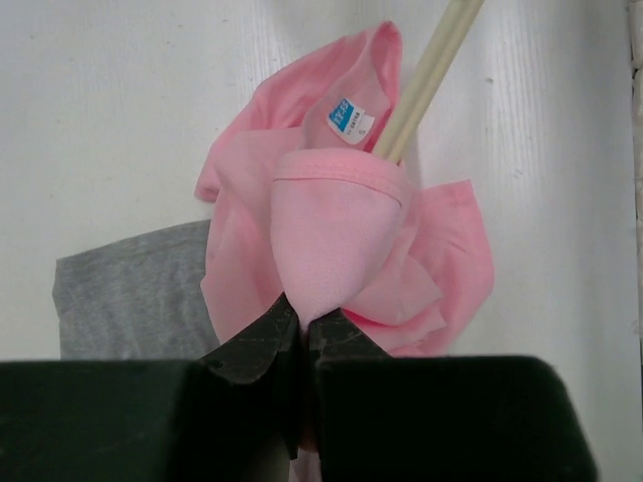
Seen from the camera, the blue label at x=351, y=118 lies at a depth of 25.7 cm.
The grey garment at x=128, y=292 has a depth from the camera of 40.1 cm.
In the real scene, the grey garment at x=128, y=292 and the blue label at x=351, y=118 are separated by 29.0 cm, point to point.
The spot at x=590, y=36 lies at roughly 33.4 cm from the camera.
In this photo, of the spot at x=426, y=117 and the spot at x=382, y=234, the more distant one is the spot at x=426, y=117.
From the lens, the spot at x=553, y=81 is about 34.0 cm away.
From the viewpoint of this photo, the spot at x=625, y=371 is 34.9 cm away.
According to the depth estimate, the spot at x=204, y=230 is 38.6 cm from the camera.
